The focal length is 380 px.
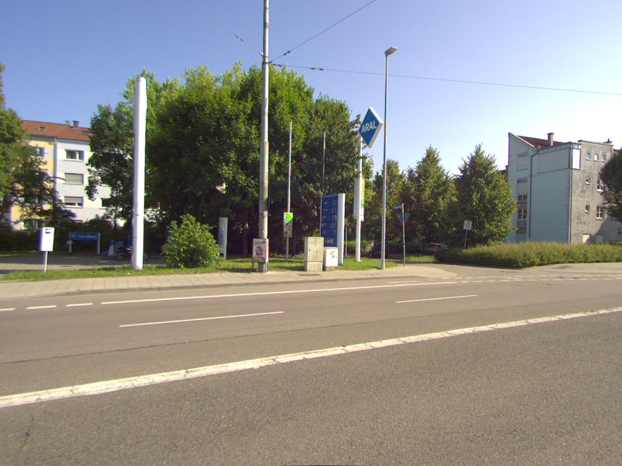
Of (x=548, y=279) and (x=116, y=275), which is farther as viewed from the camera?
(x=548, y=279)

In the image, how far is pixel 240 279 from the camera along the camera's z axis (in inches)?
502

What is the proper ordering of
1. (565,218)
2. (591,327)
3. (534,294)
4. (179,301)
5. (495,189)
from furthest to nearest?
(565,218) > (495,189) > (534,294) > (179,301) > (591,327)

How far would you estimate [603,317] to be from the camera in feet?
23.8

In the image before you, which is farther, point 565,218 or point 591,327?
point 565,218

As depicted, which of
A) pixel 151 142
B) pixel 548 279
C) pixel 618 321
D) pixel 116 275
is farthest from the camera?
pixel 151 142

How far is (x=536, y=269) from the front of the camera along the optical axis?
20263 millimetres

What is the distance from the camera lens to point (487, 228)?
91.0ft

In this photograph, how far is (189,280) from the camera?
39.9ft

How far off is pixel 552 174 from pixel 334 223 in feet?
104

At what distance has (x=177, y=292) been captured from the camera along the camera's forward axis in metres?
10.5

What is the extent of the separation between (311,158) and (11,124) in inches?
773

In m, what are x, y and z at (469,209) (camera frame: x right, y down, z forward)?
(12.09, -1.72, 28.75)

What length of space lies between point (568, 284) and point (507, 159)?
35.9 meters

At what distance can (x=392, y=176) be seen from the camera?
152 feet

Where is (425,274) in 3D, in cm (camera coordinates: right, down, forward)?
(494, 172, 1632)

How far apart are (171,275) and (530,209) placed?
133ft

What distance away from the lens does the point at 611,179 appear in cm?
3290

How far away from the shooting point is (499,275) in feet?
53.7

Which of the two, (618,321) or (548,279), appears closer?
(618,321)

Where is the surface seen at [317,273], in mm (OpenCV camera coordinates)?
(242, 1510, 14760)

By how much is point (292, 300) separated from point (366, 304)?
1.79 m

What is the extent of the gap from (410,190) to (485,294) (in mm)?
27797
